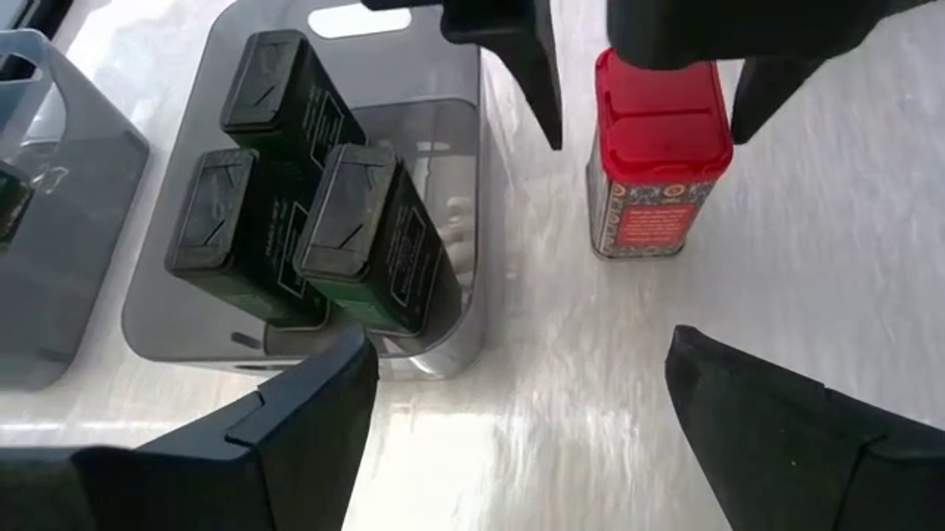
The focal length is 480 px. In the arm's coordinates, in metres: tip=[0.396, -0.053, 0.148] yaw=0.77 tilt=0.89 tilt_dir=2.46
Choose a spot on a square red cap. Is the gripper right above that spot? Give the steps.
Square red cap: pixel (659, 162)
Spot straight below the gripper: (539, 453)
Offset right in the picture ≈ 0.051 m
Offset up in the picture ≈ 0.080 m
Picture right, in the arm's axes = (cos(yaw), sin(yaw)) = (cos(0.77), sin(0.77)) = (0.718, 0.696)
Picture up, in the arm's axes = (-sin(yaw), cos(yaw)) = (-0.696, 0.718)
Move = offset right · picture right + offset up · picture up = 0.051 · (0.718, 0.696) + 0.080 · (-0.696, 0.718) = (-0.019, 0.093) m
New position = tip + move = (0.396, -0.053) + (-0.019, 0.093) = (0.377, 0.040) m
Length of the move = √((-0.019)² + 0.093²) = 0.095 m
Lined up (within 0.02 m)? 0.095 ≥ 0.02, so no
